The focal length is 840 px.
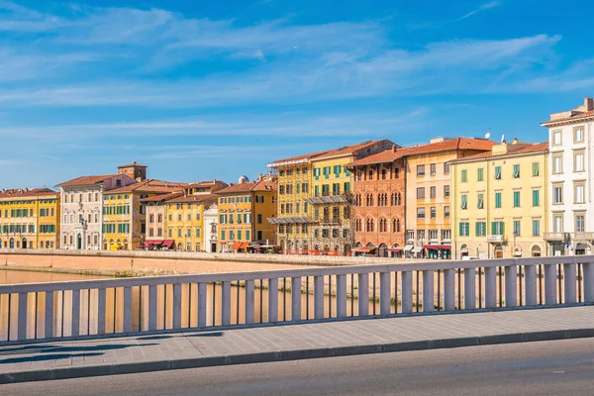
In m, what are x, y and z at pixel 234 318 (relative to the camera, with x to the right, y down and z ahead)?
(-2.96, 5.66, 39.41)

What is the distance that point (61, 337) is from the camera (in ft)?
42.4

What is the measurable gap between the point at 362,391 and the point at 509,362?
2.62 metres

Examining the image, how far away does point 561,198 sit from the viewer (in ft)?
204

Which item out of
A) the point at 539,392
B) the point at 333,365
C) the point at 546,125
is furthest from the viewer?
the point at 546,125

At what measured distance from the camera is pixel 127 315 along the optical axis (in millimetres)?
13367

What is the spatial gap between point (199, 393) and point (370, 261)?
2241 inches

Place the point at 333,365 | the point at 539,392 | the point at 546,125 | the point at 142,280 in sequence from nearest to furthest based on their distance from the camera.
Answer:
the point at 539,392 < the point at 333,365 < the point at 142,280 < the point at 546,125

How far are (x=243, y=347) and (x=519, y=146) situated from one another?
61117 mm

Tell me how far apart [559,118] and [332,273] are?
52.8 metres

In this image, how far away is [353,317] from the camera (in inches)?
578

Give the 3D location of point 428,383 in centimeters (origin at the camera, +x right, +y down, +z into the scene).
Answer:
(148, 209, 944)

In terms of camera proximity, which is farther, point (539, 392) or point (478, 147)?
point (478, 147)

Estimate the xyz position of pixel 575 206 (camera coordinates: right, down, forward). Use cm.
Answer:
(2040, 62, 6128)

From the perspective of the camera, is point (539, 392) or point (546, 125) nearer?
point (539, 392)

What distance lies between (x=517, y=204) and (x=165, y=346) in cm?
5762

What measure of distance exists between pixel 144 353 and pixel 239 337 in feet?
6.24

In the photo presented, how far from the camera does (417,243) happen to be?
253ft

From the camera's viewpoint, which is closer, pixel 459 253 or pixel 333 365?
pixel 333 365

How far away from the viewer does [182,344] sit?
475 inches

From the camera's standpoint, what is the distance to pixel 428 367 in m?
10.5

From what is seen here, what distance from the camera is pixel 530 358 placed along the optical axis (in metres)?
11.0

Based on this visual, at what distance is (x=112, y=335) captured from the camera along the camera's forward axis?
13.0 meters
